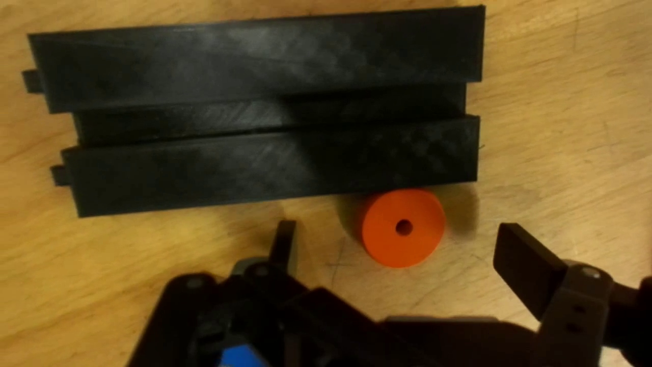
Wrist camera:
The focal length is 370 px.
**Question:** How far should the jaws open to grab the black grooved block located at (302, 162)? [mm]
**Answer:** 25 millimetres

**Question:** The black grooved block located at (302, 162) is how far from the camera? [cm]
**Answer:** 14 centimetres

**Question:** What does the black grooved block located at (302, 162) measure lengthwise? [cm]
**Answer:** 15 centimetres

